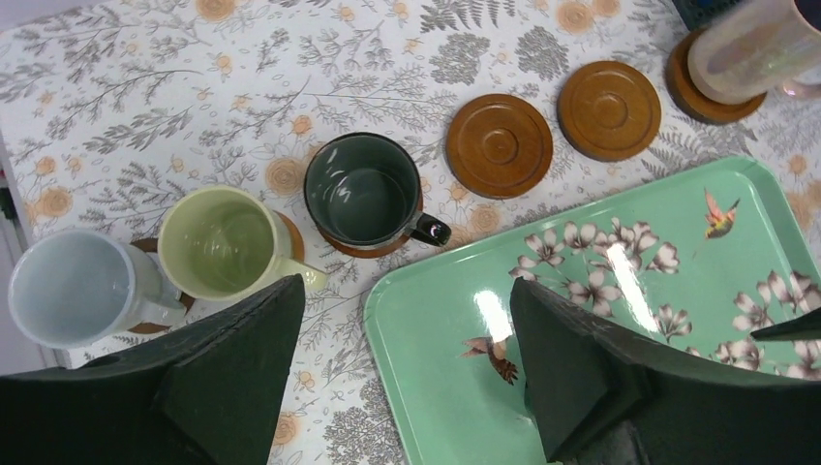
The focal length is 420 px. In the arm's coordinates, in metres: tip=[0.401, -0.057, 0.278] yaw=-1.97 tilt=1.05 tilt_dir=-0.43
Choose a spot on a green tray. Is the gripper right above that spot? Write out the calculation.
Green tray: pixel (685, 299)
Where the gripper would land: (395, 302)
Offset right in the picture ≈ 0.293 m
Offset up in the picture ≈ 0.004 m
Picture right, in the arm's axes = (cos(yaw), sin(yaw)) = (cos(-1.97), sin(-1.97)) = (-0.389, -0.921)
Picture up, in the arm's axes = (-sin(yaw), cos(yaw)) = (0.921, -0.389)
Move = offset right · picture right + offset up · picture up = 0.293 · (-0.389, -0.921) + 0.004 · (0.921, -0.389) = (-0.110, -0.271) m
New position = tip + move = (0.401, -0.057) + (-0.110, -0.271) = (0.291, -0.328) m
Length of the move = √((-0.110)² + (-0.271)²) = 0.292 m
Lined up (within 0.02 m)? 0.292 ≥ 0.02, so no
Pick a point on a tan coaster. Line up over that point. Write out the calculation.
Tan coaster: pixel (608, 97)
Where the gripper would land: (395, 302)
Offset right in the picture ≈ 0.222 m
Offset up in the picture ≈ 0.216 m
Picture right, in the arm's axes = (cos(yaw), sin(yaw)) = (cos(-1.97), sin(-1.97)) = (-0.389, -0.921)
Picture up, in the arm's axes = (-sin(yaw), cos(yaw)) = (0.921, -0.389)
Move = offset right · picture right + offset up · picture up = 0.222 · (-0.389, -0.921) + 0.216 · (0.921, -0.389) = (0.113, -0.288) m
New position = tip + move = (0.401, -0.057) + (0.113, -0.288) = (0.514, -0.345) m
Length of the move = √(0.113² + (-0.288)²) = 0.309 m
Lined up already (within 0.02 m)? 0.309 ≥ 0.02, so no
